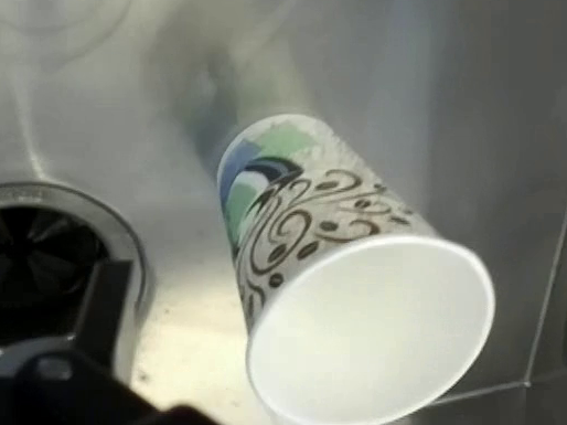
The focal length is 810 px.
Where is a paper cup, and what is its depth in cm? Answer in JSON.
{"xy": [364, 294], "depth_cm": 26.8}
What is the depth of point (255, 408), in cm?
46.2
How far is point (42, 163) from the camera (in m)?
0.34
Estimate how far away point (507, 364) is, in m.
0.48
